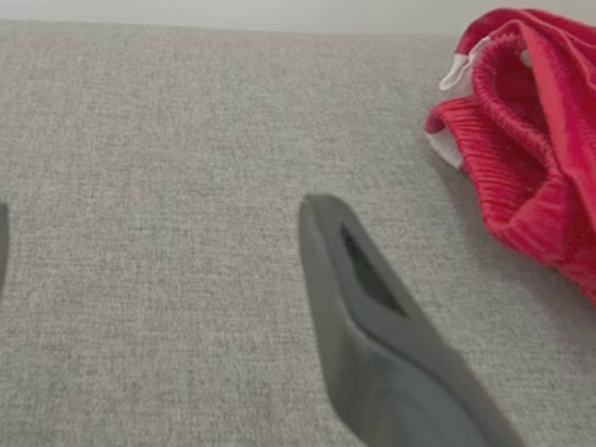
Prompt: Depth to pixel x=212, y=294, please.
Options: 140 millimetres | 98 millimetres | 201 millimetres
Response: 201 millimetres

Prompt: How far are pixel x=280, y=161 and pixel x=191, y=289 from each other?
Options: 669 millimetres | 72 millimetres | 318 millimetres | 151 millimetres
Response: 72 millimetres

Prompt: depth of pixel x=280, y=161
Options: 120 millimetres | 255 millimetres
Response: 255 millimetres

Prompt: Which one's further back, pixel x=5, y=33 or pixel x=496, y=222?
Options: pixel x=496, y=222 | pixel x=5, y=33
Response: pixel x=5, y=33

